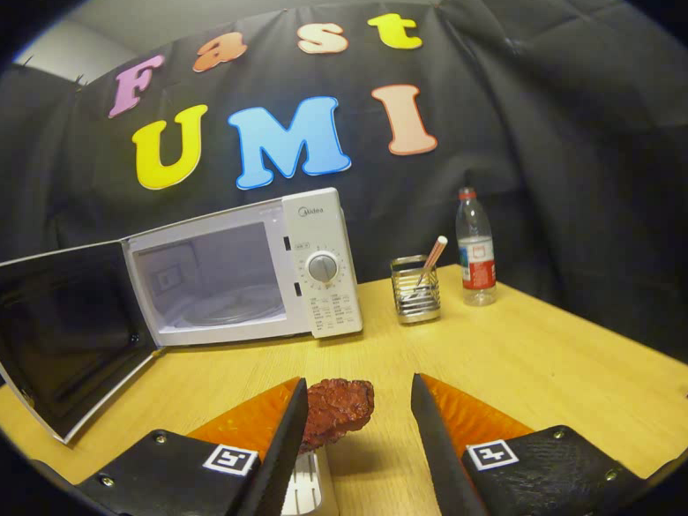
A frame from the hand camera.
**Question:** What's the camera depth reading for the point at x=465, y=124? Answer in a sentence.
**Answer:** It's 726mm away.

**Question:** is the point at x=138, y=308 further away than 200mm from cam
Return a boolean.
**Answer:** True

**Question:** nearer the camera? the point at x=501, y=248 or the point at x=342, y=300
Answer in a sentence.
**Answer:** The point at x=342, y=300 is in front.

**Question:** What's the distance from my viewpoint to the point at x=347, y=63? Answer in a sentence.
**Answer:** It's about 746mm away.

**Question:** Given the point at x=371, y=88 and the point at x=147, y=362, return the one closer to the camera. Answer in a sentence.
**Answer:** The point at x=147, y=362 is nearer the lens.

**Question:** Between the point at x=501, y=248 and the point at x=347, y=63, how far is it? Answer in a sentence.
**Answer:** The distance is about 832mm.

